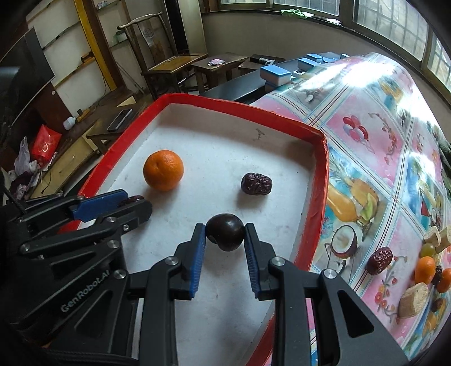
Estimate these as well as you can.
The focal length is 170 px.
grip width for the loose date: 0.7 inches.
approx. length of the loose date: 1.0 inches.
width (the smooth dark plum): 1.1 inches.
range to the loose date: 5.4 inches.
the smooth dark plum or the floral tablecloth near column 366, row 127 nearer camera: The smooth dark plum.
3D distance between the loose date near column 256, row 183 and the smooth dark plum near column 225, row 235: 2.0 inches.
